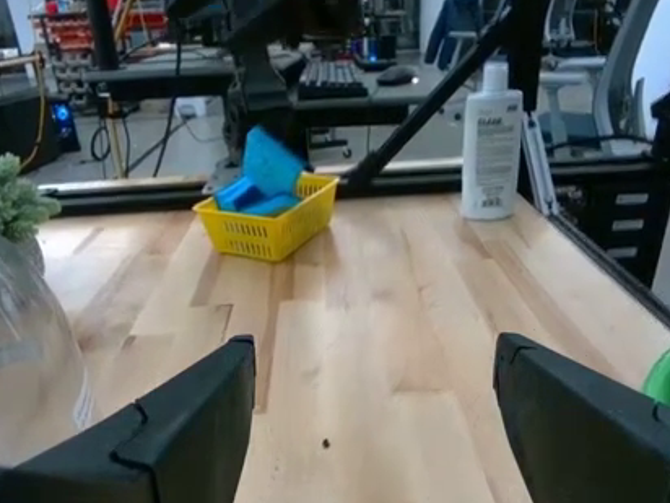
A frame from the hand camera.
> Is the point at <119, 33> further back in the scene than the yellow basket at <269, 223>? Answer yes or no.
Yes
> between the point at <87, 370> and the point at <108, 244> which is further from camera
point at <108, 244>
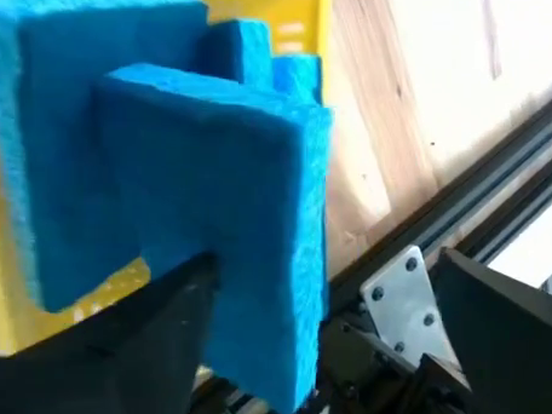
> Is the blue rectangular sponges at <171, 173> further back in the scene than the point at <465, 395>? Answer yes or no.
No
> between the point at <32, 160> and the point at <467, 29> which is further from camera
point at <467, 29>
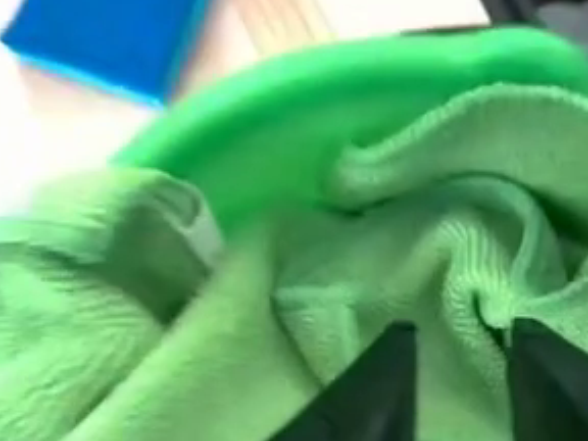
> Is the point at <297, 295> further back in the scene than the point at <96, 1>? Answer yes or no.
No
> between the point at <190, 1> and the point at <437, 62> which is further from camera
point at <190, 1>
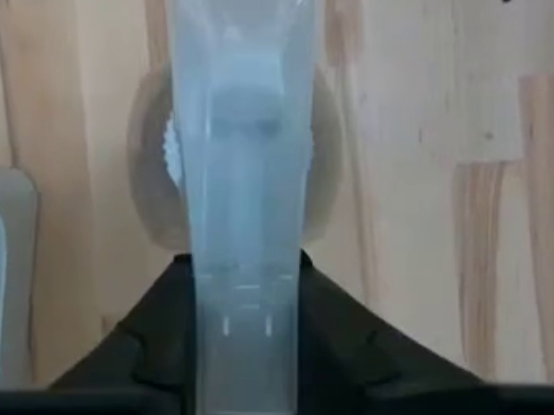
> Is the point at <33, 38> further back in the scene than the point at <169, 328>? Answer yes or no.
Yes
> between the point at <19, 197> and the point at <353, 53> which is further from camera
point at <353, 53>
